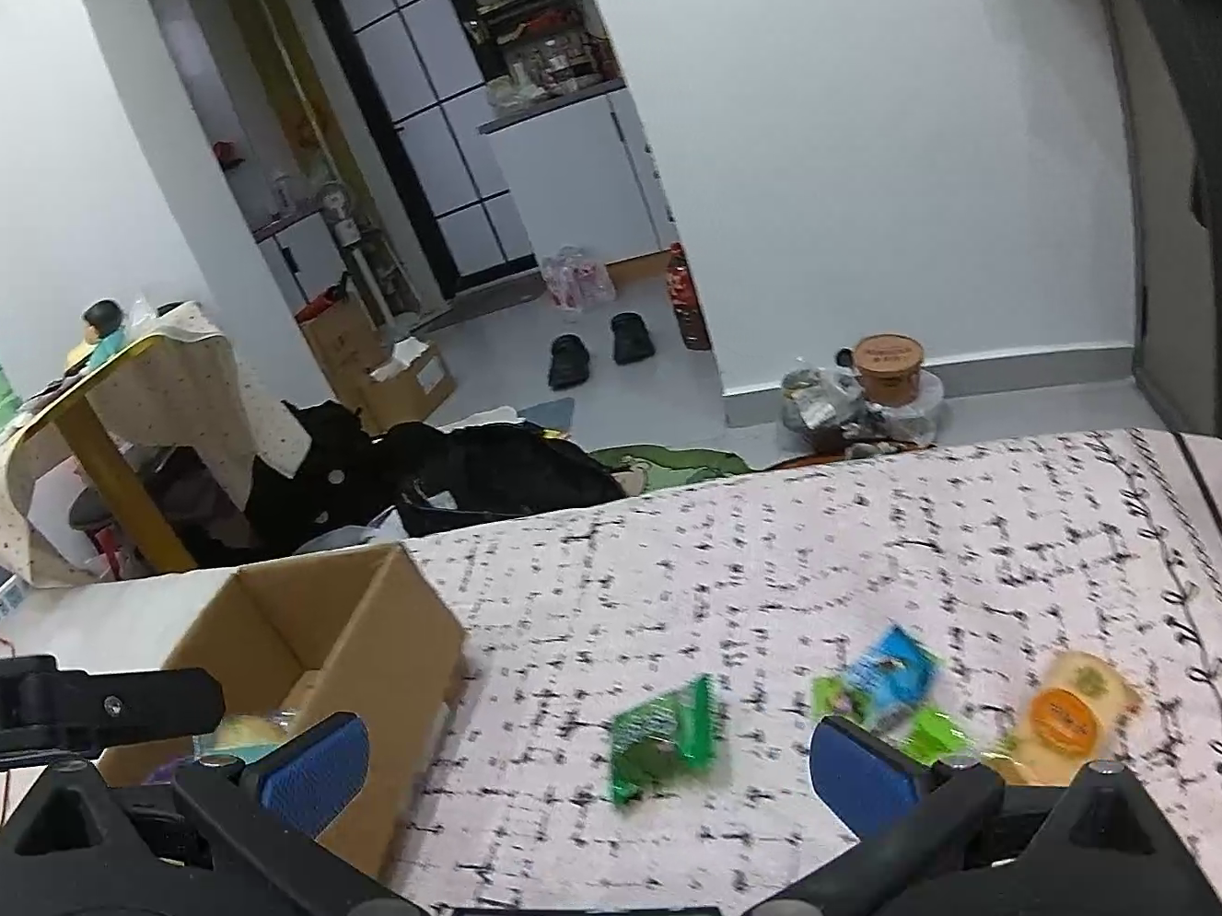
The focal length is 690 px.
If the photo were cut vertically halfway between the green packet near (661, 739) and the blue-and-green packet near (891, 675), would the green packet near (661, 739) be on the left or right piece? left
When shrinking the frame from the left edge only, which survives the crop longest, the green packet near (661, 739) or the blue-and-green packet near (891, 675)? the blue-and-green packet
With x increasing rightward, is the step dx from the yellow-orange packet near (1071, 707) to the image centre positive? no
